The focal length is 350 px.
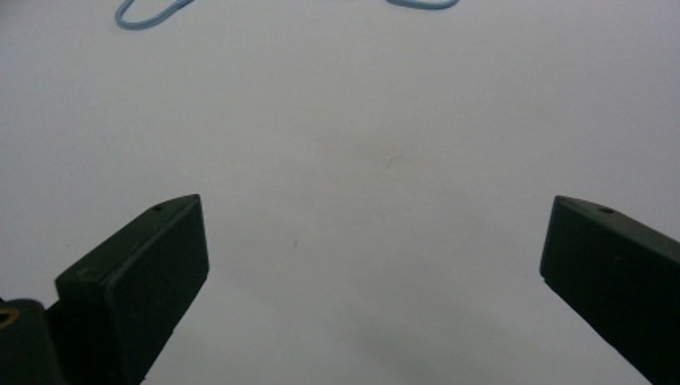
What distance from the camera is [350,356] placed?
0.152 metres

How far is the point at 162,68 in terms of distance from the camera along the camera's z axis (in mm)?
266

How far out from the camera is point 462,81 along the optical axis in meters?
0.237

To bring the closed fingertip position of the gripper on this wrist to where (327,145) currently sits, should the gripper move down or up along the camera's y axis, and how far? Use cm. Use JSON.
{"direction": "up", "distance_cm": 3.8}

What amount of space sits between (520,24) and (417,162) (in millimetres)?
159

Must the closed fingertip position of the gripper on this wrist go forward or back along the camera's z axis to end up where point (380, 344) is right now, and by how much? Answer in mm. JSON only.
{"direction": "forward", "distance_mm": 41}

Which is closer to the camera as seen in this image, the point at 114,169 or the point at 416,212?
the point at 416,212

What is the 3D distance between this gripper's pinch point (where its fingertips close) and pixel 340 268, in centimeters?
6.7

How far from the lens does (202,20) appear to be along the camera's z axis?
0.297m

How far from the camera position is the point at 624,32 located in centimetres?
25.4

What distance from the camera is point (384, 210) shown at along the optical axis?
0.188m

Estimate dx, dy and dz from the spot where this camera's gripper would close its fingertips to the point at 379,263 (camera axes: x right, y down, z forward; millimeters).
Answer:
(11, 27, 60)

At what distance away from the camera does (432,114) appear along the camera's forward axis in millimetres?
223

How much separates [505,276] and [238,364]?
0.425ft

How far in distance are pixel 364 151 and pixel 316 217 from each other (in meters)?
0.052

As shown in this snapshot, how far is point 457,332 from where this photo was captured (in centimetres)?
15.3

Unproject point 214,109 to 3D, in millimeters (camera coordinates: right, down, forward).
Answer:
(-85, -57, 238)

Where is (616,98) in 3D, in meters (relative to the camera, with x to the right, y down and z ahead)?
(0.177, -0.060, 0.220)

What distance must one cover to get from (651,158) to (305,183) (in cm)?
19.6

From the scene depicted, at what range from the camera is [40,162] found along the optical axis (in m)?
0.223

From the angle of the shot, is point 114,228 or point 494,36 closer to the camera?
point 114,228

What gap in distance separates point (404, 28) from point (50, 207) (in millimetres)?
271

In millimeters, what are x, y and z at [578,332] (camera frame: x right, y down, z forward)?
(104, 60, 149)

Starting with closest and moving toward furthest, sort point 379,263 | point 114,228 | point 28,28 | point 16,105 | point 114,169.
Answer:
point 379,263
point 114,228
point 114,169
point 16,105
point 28,28

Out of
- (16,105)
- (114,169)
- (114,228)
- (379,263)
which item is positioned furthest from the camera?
(16,105)

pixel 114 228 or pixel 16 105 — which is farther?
pixel 16 105

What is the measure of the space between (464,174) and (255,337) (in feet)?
0.455
